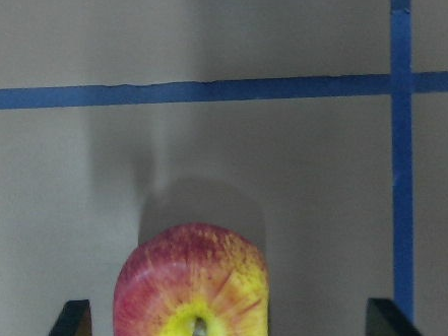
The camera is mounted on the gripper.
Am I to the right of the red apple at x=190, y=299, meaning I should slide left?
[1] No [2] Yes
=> [2] Yes
